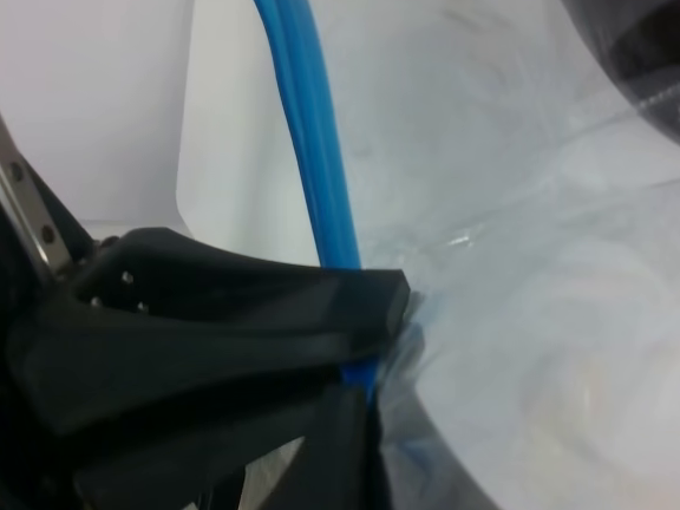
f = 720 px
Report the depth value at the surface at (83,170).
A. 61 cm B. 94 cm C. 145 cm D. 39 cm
B

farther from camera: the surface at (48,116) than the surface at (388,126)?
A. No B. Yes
B

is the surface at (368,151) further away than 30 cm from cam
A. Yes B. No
A

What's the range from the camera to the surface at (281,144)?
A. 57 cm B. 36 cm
A

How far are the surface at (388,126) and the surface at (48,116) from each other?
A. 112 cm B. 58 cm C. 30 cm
B

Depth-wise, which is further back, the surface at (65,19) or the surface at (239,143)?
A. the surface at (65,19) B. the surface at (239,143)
A

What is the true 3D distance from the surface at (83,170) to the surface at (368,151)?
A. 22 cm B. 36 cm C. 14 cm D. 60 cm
D

